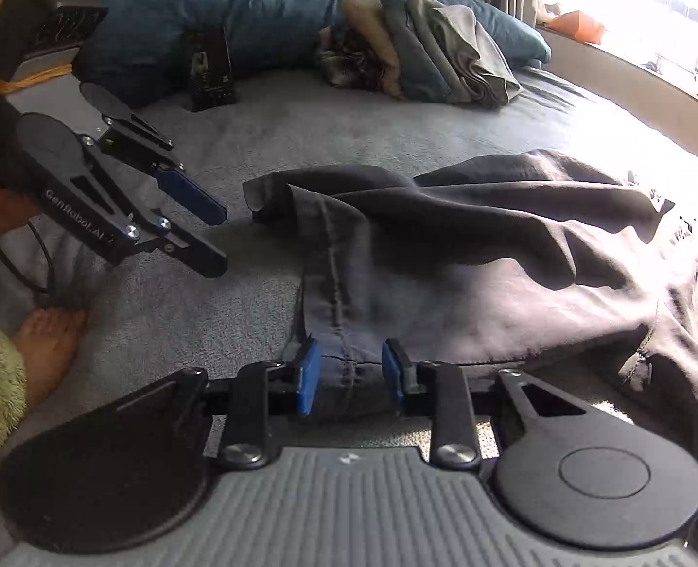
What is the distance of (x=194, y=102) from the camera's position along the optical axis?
507mm

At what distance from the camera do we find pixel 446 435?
0.210ft

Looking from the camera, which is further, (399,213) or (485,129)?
(485,129)

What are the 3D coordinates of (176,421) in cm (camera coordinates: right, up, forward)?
(-3.5, -2.8, 6.4)

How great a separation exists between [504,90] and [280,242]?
0.519m

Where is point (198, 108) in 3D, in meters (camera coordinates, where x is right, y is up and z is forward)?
(-0.251, 0.289, 0.514)

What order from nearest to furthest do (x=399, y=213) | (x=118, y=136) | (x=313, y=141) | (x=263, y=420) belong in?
(x=263, y=420) < (x=118, y=136) < (x=399, y=213) < (x=313, y=141)

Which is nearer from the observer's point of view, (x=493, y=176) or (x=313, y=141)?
(x=493, y=176)

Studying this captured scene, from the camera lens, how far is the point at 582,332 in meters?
0.195

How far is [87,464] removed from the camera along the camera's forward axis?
0.151 ft

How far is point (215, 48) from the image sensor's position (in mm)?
488

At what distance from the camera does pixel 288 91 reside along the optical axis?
566 mm

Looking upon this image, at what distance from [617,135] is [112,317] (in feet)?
2.983

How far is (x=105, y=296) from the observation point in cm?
25.6

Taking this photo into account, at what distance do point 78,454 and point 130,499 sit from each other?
1.8 cm

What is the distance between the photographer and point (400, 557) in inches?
1.46

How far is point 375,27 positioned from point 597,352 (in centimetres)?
57.7

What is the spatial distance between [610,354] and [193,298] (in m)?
0.309

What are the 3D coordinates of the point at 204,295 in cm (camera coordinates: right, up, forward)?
(-10.8, -0.9, 25.6)

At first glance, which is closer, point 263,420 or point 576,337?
point 263,420

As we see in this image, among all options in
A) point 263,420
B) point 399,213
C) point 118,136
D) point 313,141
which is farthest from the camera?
point 313,141

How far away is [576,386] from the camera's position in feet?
0.682

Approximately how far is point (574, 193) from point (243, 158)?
0.380m
